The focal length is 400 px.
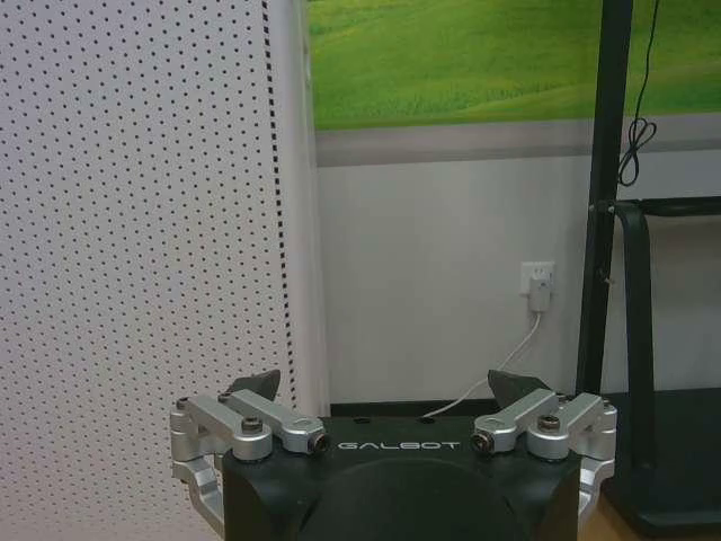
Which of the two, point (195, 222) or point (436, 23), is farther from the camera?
point (436, 23)

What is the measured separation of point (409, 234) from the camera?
2.851 feet

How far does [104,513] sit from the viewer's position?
52.2 cm

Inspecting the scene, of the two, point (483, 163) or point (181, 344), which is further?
point (483, 163)

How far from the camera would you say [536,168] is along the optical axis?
83.4 centimetres

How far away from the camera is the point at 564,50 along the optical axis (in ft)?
2.579

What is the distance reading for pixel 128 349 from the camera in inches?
18.77

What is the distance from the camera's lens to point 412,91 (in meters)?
0.808

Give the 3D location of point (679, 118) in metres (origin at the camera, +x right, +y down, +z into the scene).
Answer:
(0.681, -0.320, 0.807)

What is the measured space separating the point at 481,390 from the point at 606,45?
0.743 m

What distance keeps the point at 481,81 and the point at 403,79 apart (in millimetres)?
159

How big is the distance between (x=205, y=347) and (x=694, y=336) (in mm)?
1058

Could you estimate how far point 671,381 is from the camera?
36.34 inches

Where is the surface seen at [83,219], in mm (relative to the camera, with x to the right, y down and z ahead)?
(-301, -61, 440)

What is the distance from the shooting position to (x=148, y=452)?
50.5 centimetres

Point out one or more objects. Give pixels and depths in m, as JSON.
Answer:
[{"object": "black stand", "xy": [639, 299], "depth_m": 0.669}, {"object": "appliance", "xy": [135, 224], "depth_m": 0.443}]

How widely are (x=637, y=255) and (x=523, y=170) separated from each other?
0.280 metres

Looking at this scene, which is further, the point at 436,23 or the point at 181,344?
the point at 436,23
